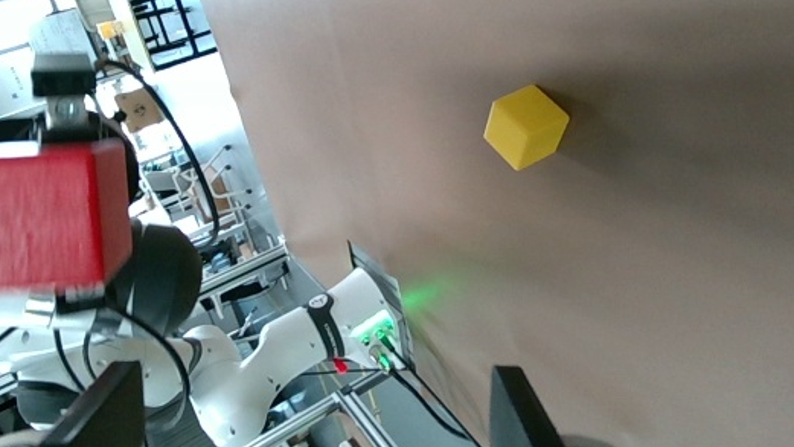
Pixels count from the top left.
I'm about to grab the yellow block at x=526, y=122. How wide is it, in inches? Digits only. 2.8
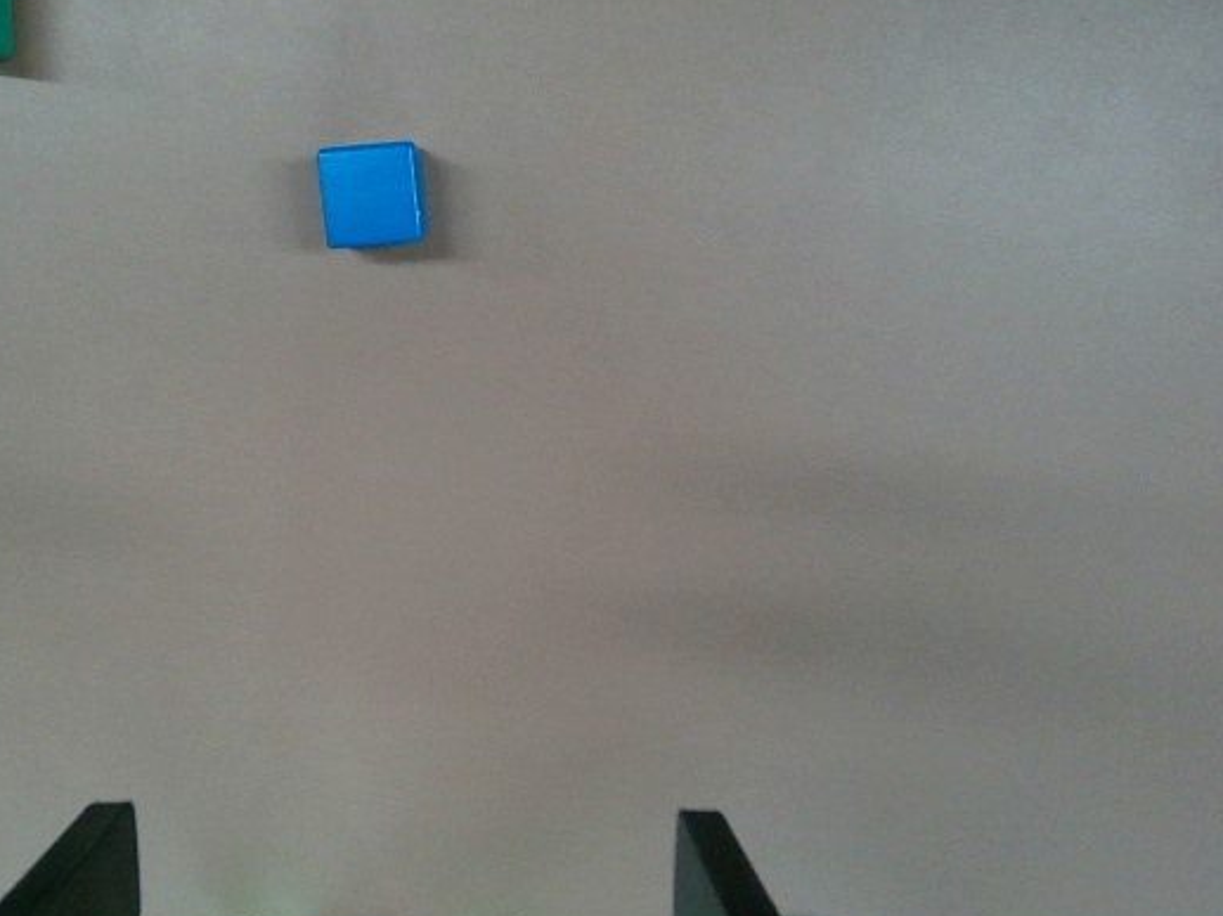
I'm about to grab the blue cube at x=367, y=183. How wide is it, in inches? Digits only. 2.0
